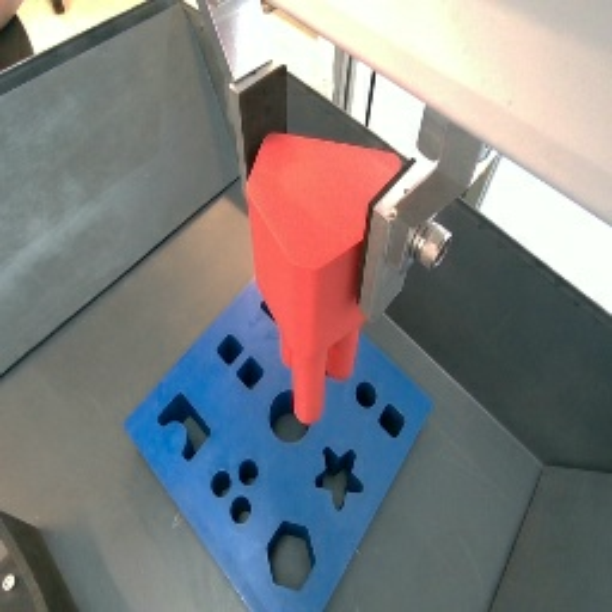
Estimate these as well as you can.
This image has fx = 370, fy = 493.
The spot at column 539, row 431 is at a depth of 40.7 centimetres.
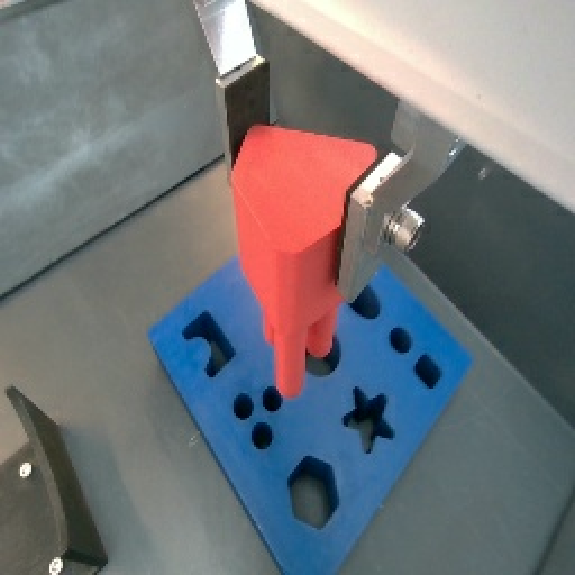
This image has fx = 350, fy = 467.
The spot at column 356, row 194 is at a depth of 10.5 centimetres.
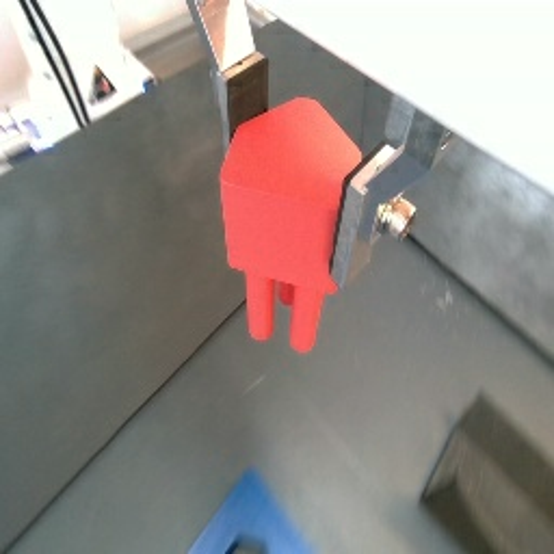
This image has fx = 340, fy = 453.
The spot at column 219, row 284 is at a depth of 40.0 centimetres.
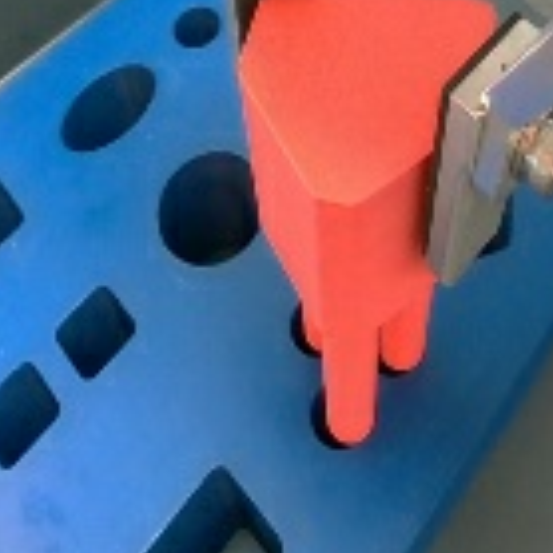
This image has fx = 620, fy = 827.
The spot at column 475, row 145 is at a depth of 10.5 centimetres.
